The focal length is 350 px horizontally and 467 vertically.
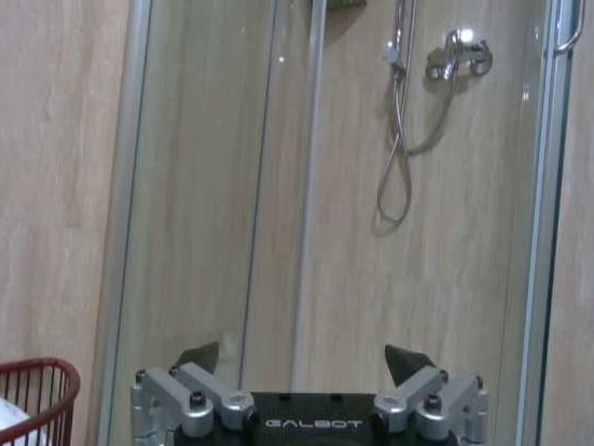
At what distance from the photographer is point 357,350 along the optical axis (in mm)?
1339

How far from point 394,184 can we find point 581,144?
22.21 inches

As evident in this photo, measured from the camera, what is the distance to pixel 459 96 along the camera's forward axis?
1.286 meters

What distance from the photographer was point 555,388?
106.2 cm

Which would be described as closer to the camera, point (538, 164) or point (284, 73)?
point (538, 164)

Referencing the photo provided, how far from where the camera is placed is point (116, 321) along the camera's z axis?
758 mm

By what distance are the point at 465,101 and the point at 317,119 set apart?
0.568 m

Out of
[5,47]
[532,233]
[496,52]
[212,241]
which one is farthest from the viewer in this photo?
[496,52]

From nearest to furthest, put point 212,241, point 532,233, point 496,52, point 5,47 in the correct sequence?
point 5,47 < point 532,233 < point 212,241 < point 496,52

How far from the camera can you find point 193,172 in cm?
87.6

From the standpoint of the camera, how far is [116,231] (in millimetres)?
771

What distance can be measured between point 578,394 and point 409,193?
0.676 meters

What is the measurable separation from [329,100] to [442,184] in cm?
53.4

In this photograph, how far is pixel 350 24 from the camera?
1.509 meters

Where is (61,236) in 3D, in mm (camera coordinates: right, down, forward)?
(-485, 21, 705)

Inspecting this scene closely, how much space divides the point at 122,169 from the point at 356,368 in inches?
38.28

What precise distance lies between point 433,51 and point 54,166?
120.6 cm

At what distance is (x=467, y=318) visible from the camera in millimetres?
1187

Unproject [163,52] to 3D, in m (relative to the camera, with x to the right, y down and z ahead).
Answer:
(-0.325, -0.312, 0.852)

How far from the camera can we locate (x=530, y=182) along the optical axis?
771mm

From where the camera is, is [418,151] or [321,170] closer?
[418,151]

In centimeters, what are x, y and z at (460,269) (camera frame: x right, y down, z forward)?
(55.9, 12.0, 121.4)

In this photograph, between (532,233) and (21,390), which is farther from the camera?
(532,233)
